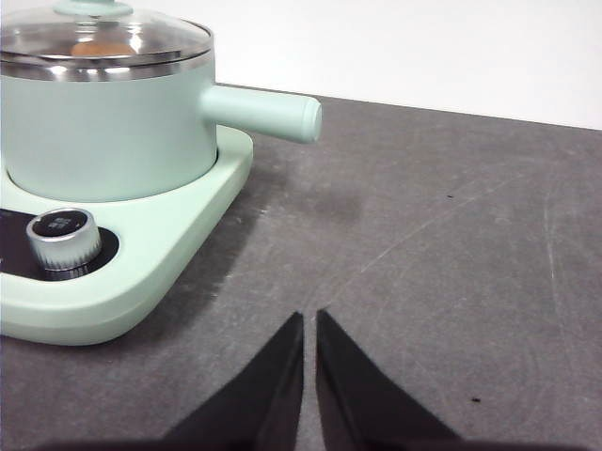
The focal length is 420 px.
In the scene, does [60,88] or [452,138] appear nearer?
[60,88]

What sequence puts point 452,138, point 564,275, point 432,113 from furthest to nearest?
point 432,113
point 452,138
point 564,275

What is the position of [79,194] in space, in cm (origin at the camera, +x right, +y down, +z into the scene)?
(-15.0, -2.0, 28.0)

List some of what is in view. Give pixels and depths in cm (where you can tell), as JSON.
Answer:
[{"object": "steamer", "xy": [108, 123], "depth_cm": 25.8}, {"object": "orange-brown potato", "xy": [102, 48]}]

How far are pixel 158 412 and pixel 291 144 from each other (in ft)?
1.219

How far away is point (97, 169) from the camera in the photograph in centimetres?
27.2

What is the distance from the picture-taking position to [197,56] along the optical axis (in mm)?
281

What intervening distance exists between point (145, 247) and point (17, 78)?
119mm

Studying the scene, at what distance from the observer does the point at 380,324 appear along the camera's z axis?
0.943 ft

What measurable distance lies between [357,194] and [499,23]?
0.387 metres

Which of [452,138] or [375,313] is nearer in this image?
[375,313]

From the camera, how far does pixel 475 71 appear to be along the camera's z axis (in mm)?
654

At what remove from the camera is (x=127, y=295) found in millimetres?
221

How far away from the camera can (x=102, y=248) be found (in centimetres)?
24.2

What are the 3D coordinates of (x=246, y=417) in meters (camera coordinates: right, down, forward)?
(-0.010, 0.033, 0.072)

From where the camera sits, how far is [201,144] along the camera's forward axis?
0.313m

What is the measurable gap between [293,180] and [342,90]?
32.1 cm

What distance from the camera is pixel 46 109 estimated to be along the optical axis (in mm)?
248
